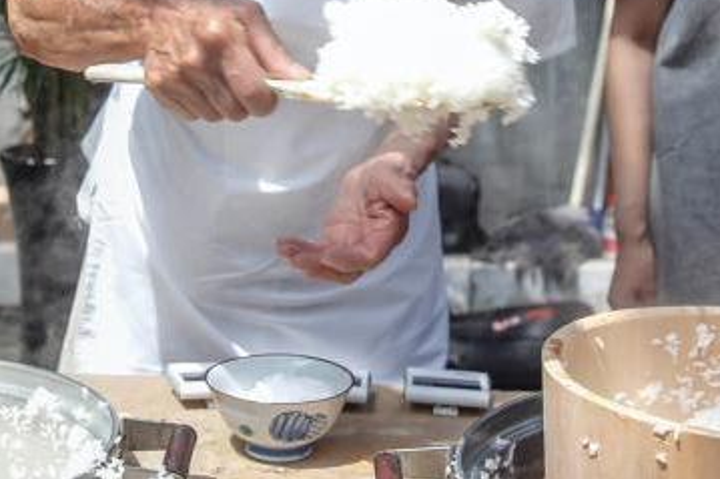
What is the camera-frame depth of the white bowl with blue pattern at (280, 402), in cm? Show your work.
Edges: (205, 382), (355, 382)
Real span across the view: about 17.8 cm
Span in pixels = 355 - 205 = 150 px
Focal length: about 1300 px
Distance from the camera = focal length * real span / span in pixels = 1300 * 17.8 / 150 = 154.3 cm
